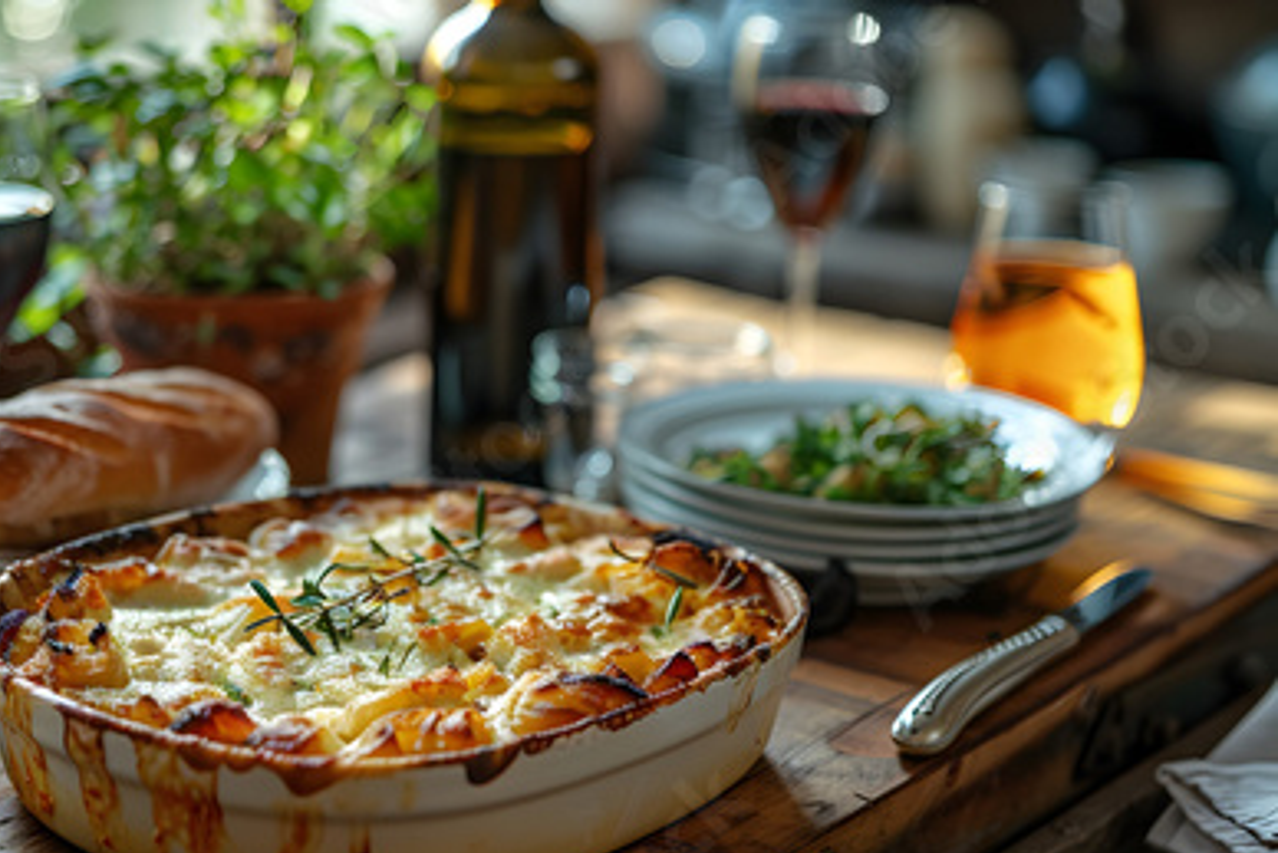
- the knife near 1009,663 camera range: 1.21 m
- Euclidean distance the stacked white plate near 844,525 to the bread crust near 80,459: 0.37 m
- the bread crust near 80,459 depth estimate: 1.25 m
